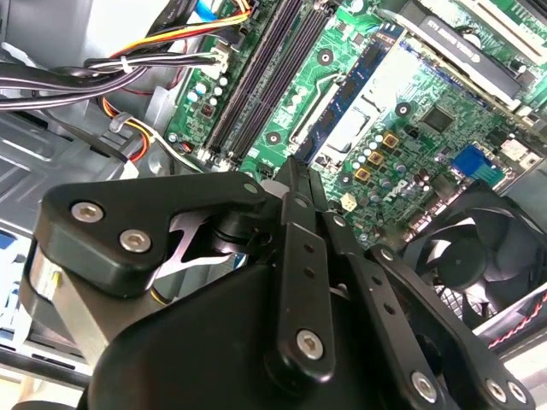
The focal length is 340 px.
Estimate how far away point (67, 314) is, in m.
0.07
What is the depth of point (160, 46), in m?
0.20
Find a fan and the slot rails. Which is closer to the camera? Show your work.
Fan: at (466, 257), depth ≈ 22.2 cm
Slot rails: at (249, 82), depth ≈ 25.4 cm
Depths: 22.2 < 25.4
Closer: fan
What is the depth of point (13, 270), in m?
0.17
